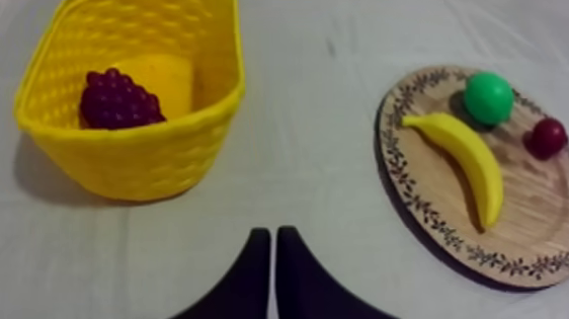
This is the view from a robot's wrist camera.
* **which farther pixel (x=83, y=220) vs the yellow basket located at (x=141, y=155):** pixel (x=83, y=220)
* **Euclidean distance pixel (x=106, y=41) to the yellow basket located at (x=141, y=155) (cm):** 22.6
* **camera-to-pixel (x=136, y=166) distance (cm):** 28.1
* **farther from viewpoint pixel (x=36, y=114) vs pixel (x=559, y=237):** pixel (x=559, y=237)
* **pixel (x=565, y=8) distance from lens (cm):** 70.1
